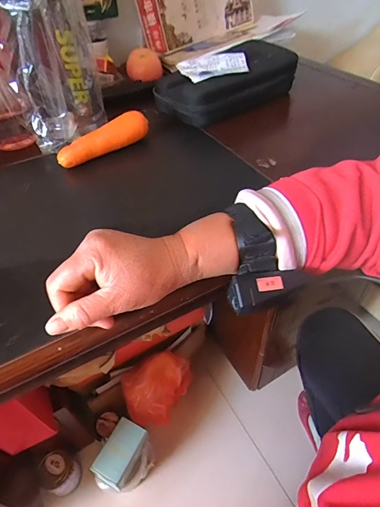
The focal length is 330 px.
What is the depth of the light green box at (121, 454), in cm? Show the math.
Endpoints: (143, 428), (103, 489)
Real size ≈ 16.8 cm
Size in pixels = √((143 - 103)² + (489 - 428)²) = 73 px
Depth = focal length · real size / size in pixels = 330 · 16.8 / 73 = 75.9 cm
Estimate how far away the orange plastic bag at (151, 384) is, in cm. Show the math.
Endpoints: (158, 353), (158, 425)
Real size ≈ 18.3 cm
Size in pixels = 425 - 353 = 72 px
Depth = focal length · real size / size in pixels = 330 · 18.3 / 72 = 83.9 cm
